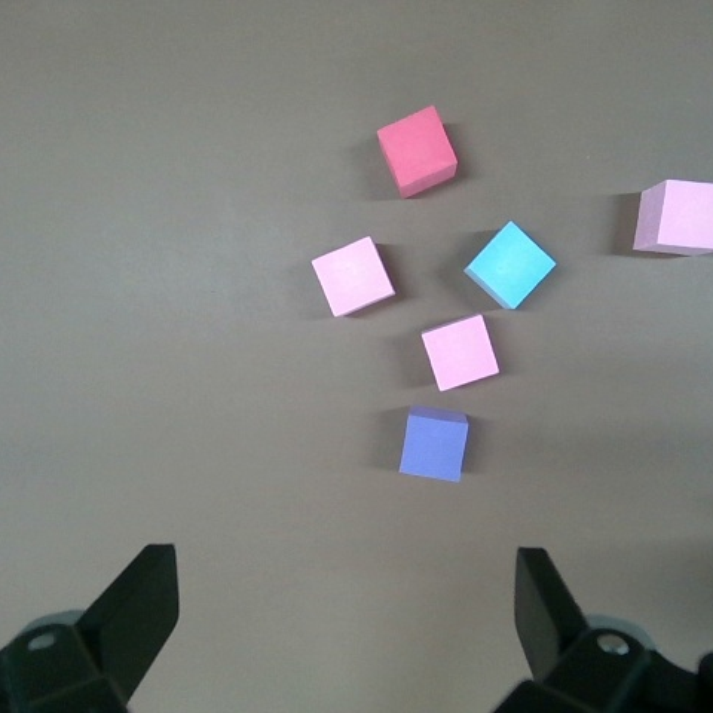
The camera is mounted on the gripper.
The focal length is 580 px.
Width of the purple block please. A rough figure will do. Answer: 6 cm
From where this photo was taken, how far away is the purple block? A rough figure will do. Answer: 58 cm
